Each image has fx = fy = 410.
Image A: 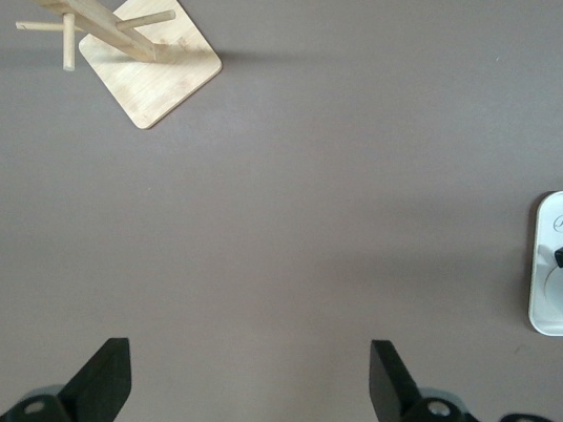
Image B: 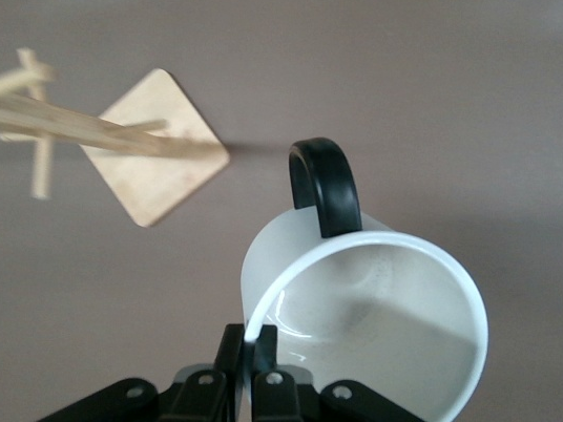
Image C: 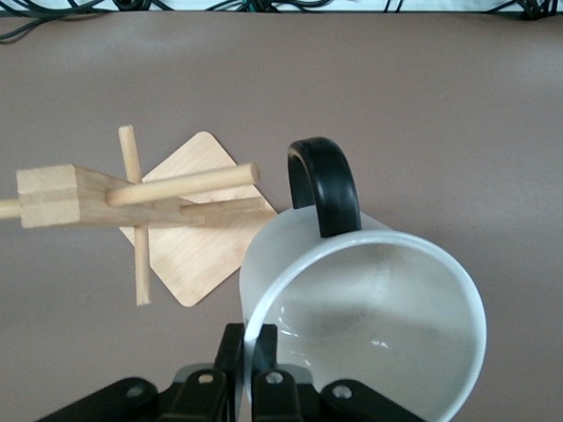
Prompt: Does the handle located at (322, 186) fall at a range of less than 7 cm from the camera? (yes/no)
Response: no

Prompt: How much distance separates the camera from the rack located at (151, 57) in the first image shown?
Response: 58 cm

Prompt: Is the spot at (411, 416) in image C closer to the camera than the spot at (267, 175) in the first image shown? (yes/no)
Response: yes

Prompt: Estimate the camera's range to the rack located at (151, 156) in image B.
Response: 55 cm

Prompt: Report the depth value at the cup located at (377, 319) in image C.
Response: 22 cm

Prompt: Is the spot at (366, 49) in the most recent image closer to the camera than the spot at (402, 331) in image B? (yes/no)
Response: no

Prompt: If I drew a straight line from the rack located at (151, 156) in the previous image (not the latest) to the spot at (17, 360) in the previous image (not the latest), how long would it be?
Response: 38 cm

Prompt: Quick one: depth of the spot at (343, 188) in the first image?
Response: 62 cm

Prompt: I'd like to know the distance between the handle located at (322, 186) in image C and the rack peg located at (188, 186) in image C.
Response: 7 cm

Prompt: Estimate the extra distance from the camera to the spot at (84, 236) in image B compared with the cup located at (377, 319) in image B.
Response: 36 cm

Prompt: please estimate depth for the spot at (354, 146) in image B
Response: 53 cm

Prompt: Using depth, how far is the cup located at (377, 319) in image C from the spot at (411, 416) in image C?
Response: 12 cm

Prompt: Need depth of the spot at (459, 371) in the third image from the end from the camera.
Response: 65 cm

